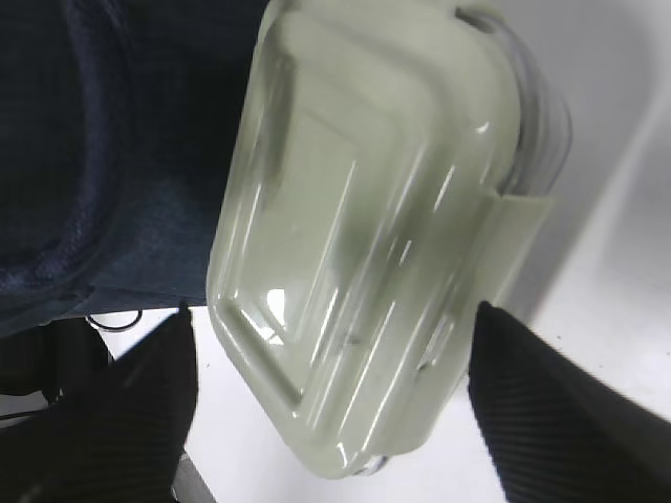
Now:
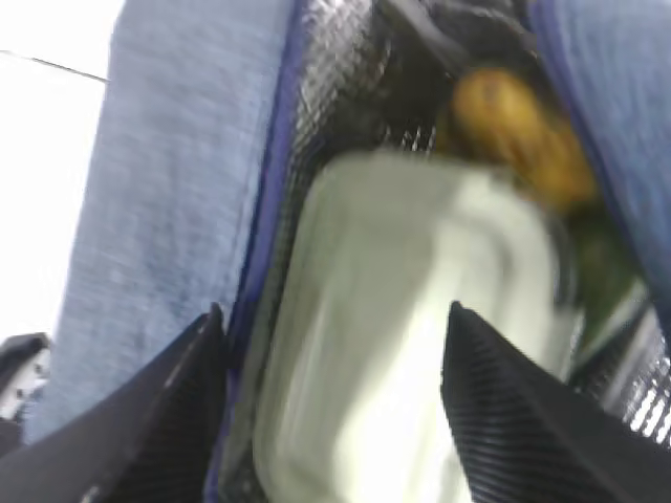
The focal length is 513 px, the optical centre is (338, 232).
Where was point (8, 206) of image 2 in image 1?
out of view
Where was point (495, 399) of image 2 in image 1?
on the gripper
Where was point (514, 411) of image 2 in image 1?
on the gripper
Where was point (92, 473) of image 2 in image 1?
on the gripper
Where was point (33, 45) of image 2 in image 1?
out of view
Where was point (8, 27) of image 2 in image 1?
out of view
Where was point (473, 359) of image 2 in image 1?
on the gripper
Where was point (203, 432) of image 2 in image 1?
on the gripper
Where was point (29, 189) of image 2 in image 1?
out of view
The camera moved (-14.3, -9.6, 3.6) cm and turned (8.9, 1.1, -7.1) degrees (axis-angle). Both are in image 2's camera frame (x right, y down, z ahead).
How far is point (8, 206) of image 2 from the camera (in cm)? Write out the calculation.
Match in image 1: out of view, so can't triangulate
Depth by eye: about 52.9 cm
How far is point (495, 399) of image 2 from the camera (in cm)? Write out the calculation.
Match in image 1: it moves with the camera, so can't triangulate
Depth by eye: about 8.8 cm
